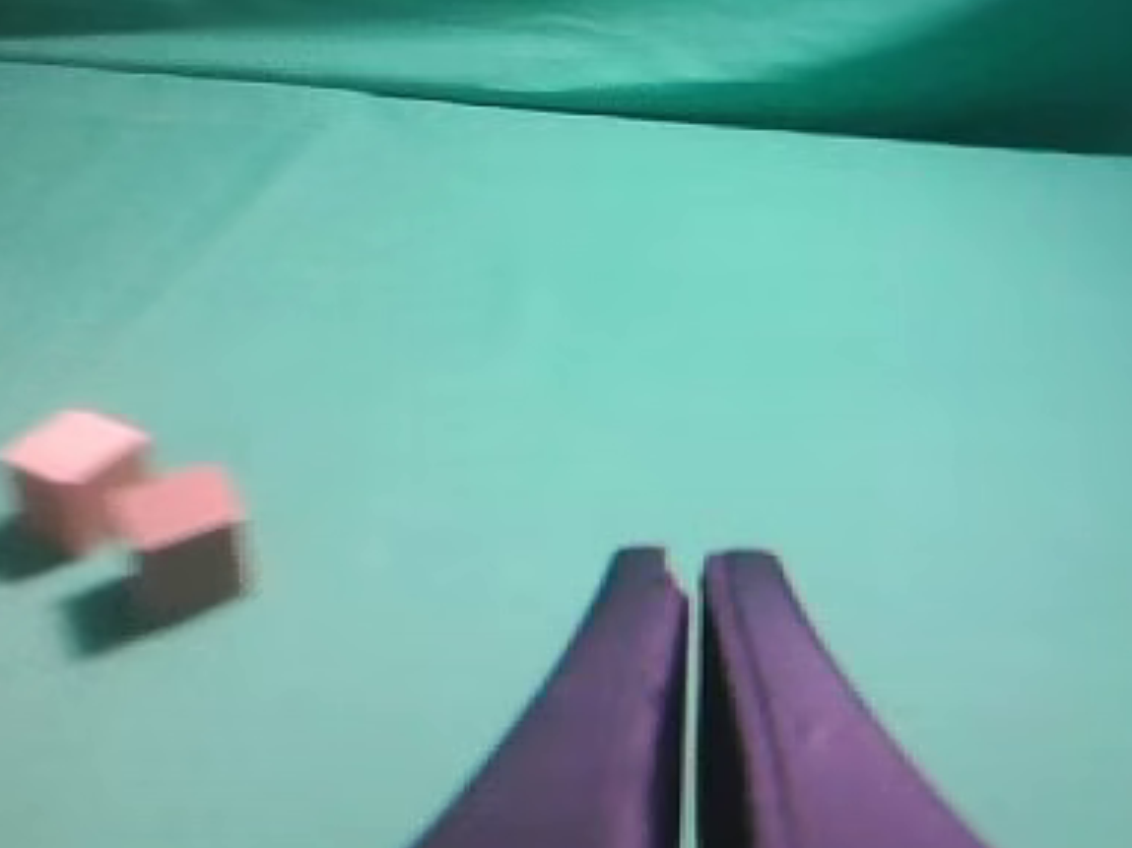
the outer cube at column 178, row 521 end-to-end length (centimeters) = 4.0
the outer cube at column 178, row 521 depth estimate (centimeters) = 41.6
